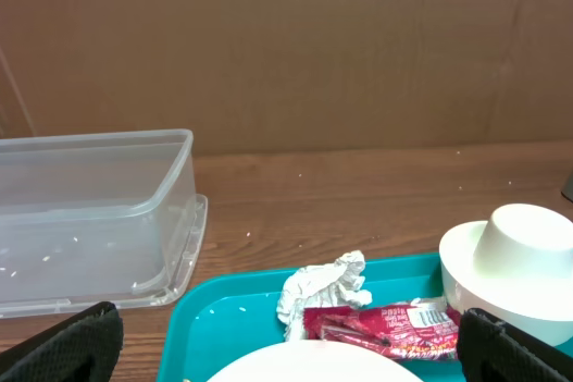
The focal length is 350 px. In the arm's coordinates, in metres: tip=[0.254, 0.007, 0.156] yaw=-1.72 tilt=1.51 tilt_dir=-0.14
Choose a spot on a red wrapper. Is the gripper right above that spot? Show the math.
Red wrapper: pixel (407, 331)
Spot straight below the gripper: below the picture
Offset right in the picture ≈ 0.086 m
Offset up in the picture ≈ 0.120 m
Picture right, in the arm's axes = (cos(yaw), sin(yaw)) = (cos(-1.72), sin(-1.72)) = (-0.149, -0.989)
Picture up, in the arm's axes = (-sin(yaw), cos(yaw)) = (0.989, -0.149)
Move = offset right × picture right + offset up × picture up = 0.086 × (-0.149, -0.989) + 0.120 × (0.989, -0.149) = (0.106, -0.103) m
New position = tip + move = (0.254, 0.007) + (0.106, -0.103) = (0.360, -0.096) m
Length of the move = √(0.106² + (-0.103)²) = 0.148 m
Lined up (within 0.02 m)? 0.148 ≥ 0.02, so no
